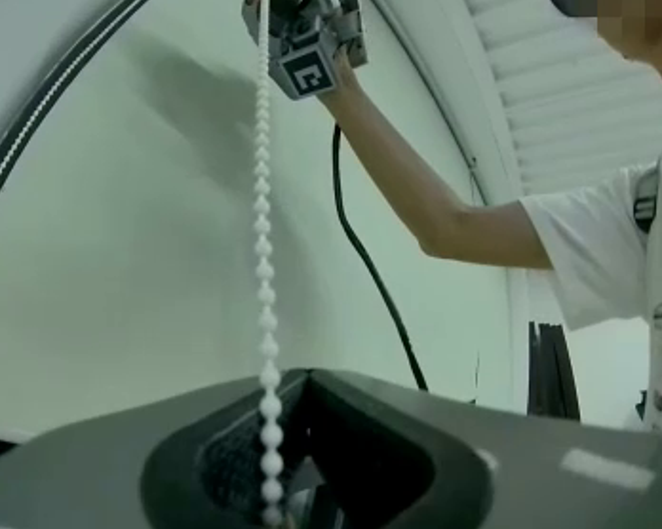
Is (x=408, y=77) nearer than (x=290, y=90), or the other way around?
(x=290, y=90)

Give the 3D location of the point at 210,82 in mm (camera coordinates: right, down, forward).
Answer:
(-151, -227, 299)

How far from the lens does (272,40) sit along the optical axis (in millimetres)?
252

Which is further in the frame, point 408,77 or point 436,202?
point 408,77

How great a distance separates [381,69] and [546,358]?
286.0 centimetres

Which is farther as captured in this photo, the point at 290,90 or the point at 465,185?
the point at 465,185

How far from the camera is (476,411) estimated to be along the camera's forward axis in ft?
0.236

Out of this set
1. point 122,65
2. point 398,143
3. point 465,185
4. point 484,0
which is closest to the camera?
point 122,65

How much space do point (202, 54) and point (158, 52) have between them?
2.52 inches

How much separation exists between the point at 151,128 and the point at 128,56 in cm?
8.9

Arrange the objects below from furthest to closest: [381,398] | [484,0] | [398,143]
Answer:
[484,0] > [398,143] > [381,398]

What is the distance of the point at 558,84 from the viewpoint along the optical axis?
1.222m

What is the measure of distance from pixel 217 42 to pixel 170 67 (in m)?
0.099

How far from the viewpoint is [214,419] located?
6.8cm

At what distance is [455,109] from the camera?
126.9 centimetres

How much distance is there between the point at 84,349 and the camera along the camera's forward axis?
190 mm

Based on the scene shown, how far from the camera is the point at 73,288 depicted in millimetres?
187

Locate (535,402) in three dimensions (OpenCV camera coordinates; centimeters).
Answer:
(185.8, 128.5, 225.8)

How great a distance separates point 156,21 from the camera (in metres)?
0.235

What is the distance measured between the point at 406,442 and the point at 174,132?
0.331m

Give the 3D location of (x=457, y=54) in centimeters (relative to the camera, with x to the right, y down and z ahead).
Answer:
(58.5, -91.6, 103.3)

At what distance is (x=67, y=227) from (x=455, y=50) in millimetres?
1457

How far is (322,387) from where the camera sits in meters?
0.097
